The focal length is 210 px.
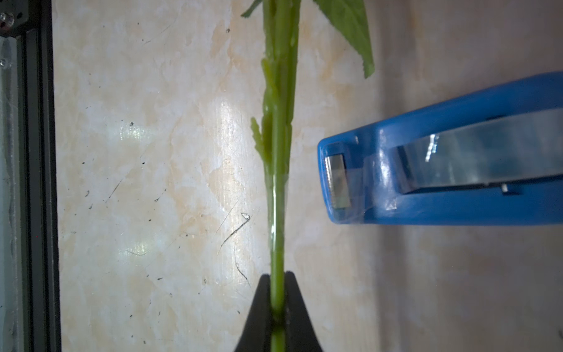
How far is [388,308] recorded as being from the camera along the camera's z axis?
0.456 feet

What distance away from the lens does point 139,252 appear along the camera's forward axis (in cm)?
19.9

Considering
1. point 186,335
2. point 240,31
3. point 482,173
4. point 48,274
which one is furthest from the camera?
point 48,274

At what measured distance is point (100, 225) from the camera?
0.699 feet

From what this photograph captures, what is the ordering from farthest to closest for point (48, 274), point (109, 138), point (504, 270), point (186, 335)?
point (48, 274) > point (109, 138) > point (186, 335) > point (504, 270)

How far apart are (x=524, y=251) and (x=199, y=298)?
0.222m

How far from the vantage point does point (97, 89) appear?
21.1cm

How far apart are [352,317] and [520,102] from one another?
14.0 centimetres

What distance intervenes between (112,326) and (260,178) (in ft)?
0.692

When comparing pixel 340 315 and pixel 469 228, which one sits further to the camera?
pixel 340 315

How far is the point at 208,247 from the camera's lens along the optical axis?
0.177 meters

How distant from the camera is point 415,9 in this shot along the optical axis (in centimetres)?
12.9

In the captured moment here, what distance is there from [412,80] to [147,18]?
23.4 centimetres

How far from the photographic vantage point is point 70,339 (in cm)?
22.9

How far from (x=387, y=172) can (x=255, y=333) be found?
88 mm

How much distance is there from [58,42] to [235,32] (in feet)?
0.749

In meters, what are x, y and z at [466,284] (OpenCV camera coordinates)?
(0.109, 0.059, 0.127)

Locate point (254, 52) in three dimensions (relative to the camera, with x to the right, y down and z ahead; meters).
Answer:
(-0.021, -0.091, 0.161)

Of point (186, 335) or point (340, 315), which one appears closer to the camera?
point (340, 315)

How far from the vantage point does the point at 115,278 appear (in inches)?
8.21

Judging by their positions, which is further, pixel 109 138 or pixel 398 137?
pixel 109 138

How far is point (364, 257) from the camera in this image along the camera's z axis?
0.467ft

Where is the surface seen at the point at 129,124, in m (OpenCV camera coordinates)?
(-0.148, -0.047, 0.200)
